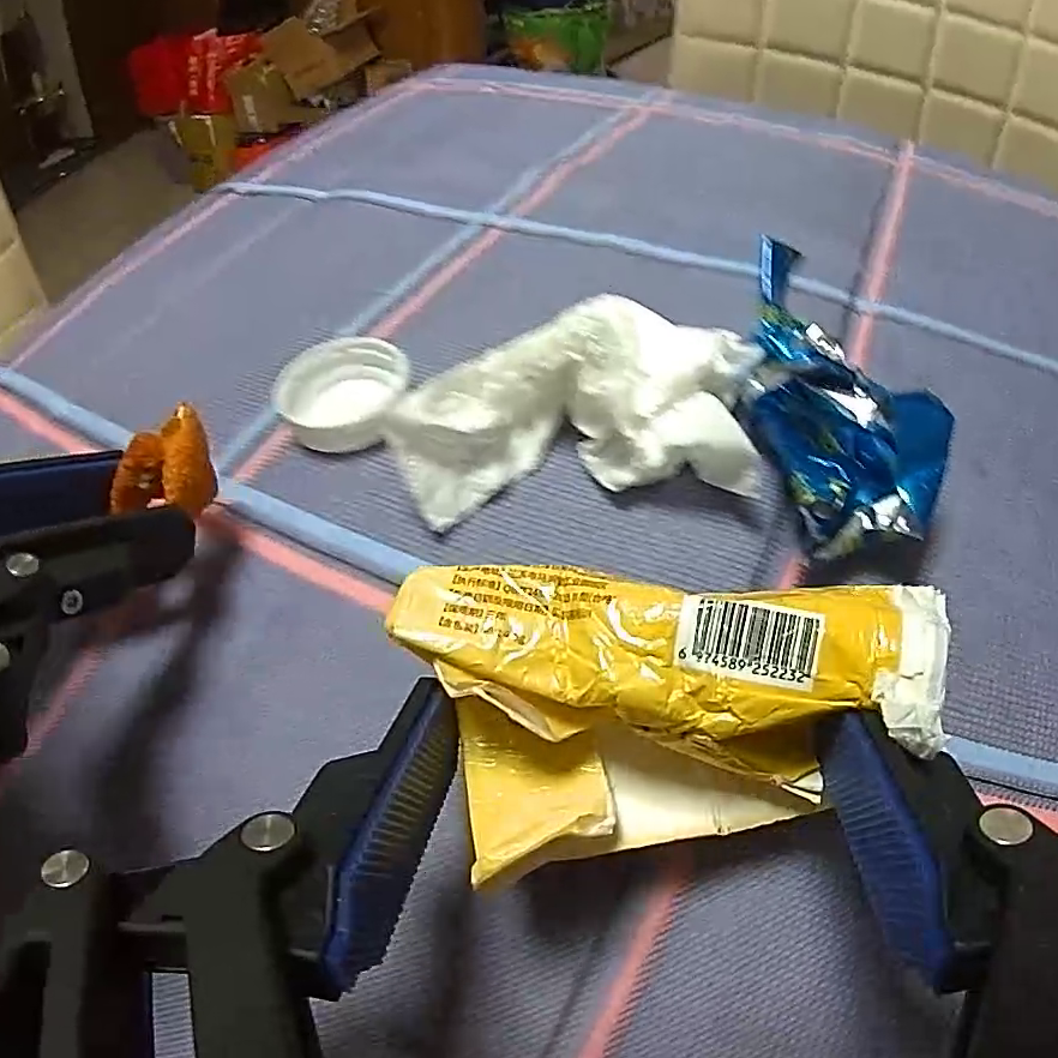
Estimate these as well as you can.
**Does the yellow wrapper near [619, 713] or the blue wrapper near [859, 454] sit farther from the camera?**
blue wrapper

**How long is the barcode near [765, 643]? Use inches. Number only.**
0.8

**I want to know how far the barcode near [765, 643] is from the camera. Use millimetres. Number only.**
102

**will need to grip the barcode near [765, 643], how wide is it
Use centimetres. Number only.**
1.1

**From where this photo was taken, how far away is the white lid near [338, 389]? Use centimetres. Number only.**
20.1

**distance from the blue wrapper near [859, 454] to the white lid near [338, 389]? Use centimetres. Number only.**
14.5

